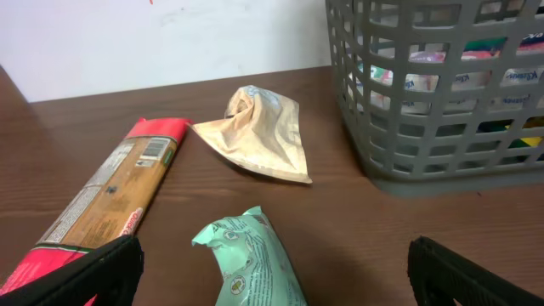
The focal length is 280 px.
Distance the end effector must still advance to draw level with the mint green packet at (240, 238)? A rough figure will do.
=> approximately 106 millimetres
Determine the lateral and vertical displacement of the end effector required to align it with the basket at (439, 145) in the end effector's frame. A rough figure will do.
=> right by 146 millimetres; down by 28 millimetres
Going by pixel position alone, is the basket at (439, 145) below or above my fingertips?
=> above
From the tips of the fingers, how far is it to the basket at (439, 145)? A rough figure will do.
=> approximately 212 millimetres
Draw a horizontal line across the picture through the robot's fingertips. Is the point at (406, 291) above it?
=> no
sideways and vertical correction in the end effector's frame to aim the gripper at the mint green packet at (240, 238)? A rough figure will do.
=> left by 27 millimetres; down by 94 millimetres
